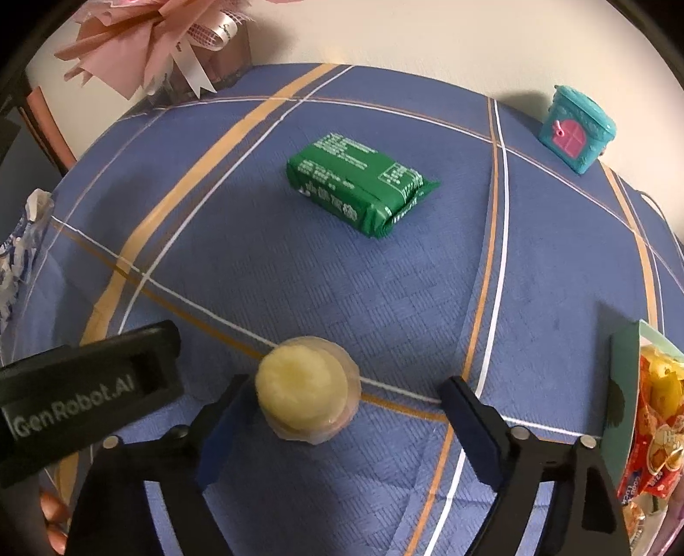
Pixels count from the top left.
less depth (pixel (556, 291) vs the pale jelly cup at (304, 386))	the pale jelly cup at (304, 386)
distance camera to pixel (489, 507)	7.6 cm
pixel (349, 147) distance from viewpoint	14.8 cm
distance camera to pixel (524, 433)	5.8 cm
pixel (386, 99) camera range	23.0 cm
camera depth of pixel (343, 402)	8.7 cm
